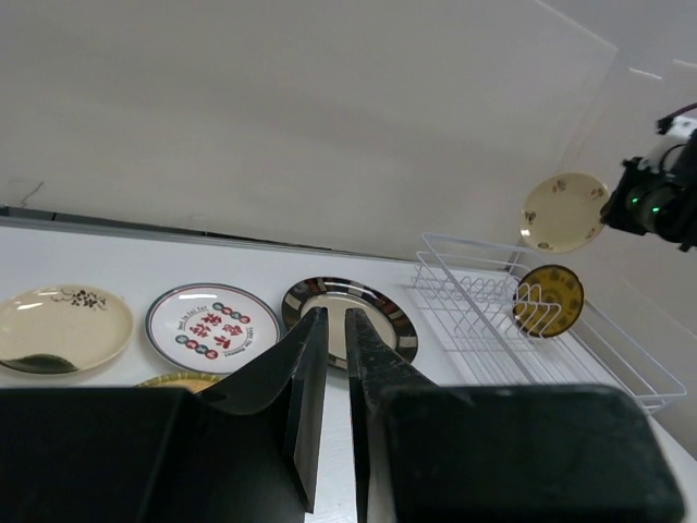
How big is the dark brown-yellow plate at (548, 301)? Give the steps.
Real span ≈ 13.7 cm
Opposite edges: (548, 265), (548, 337)
Span in pixels = 337 − 265 = 72 px
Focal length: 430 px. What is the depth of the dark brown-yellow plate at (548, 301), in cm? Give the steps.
Depth = focal length × real span ÷ span in pixels = 430 × 13.7 ÷ 72 = 81.8 cm
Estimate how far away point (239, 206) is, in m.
0.783
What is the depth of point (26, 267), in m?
0.567
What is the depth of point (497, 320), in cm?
87.0
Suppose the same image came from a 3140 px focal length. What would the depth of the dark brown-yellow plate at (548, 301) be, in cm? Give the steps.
Depth = focal length × real span ÷ span in pixels = 3140 × 13.7 ÷ 72 = 597.5 cm
